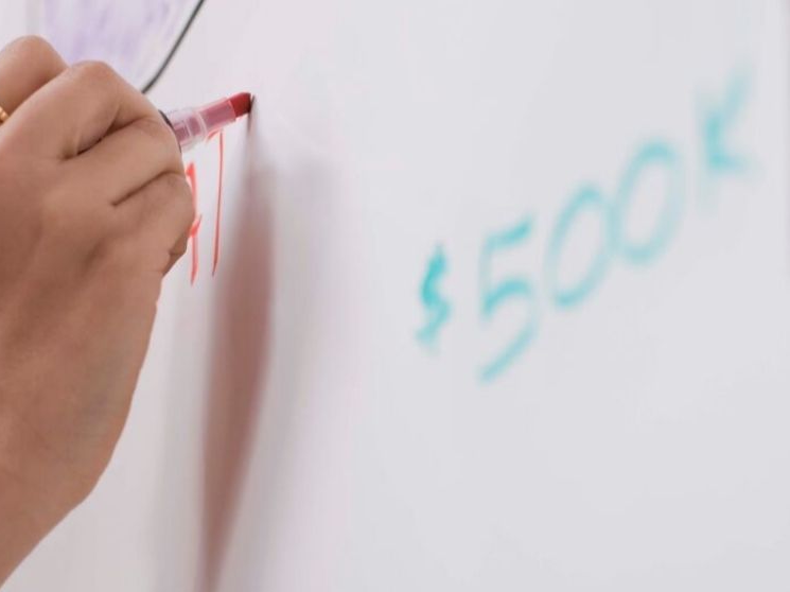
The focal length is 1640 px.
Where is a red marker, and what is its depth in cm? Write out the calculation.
Position in the image: (207, 119)
Endpoints: (174, 132), (251, 101)
Apparent span = sqrt((251 - 174)^2 + (132 - 101)^2) = 83 px
Real span ≈ 3.2 cm
Depth = focal length * real span / apparent span = 1640 * 3.2 / 83 = 63.2 cm
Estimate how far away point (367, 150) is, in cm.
56.5
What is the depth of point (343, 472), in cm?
56.1
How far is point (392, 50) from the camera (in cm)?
55.7
